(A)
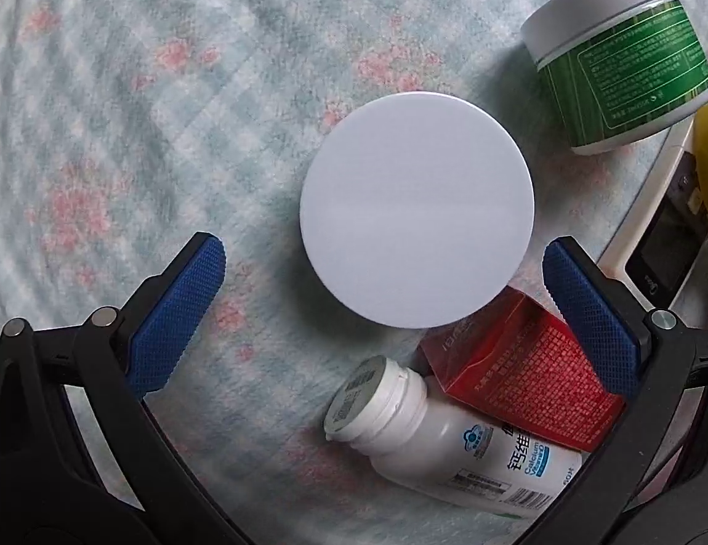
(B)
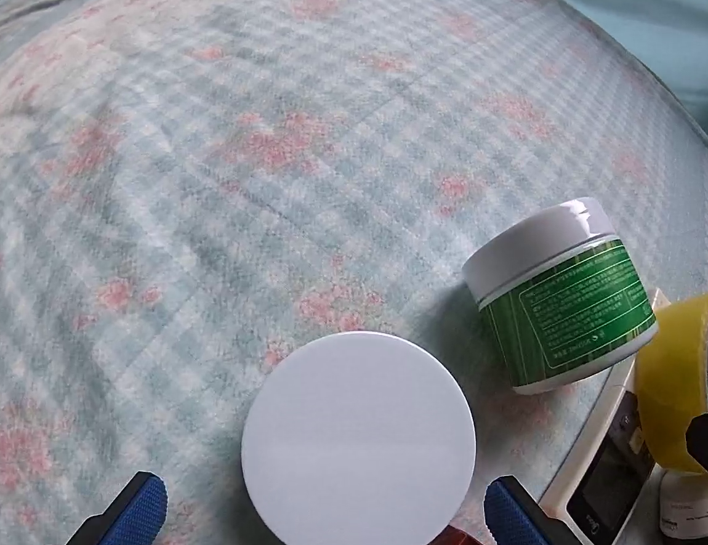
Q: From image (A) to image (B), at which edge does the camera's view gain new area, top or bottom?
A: top
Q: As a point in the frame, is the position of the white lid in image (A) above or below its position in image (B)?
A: above
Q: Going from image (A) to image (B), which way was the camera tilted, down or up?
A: up
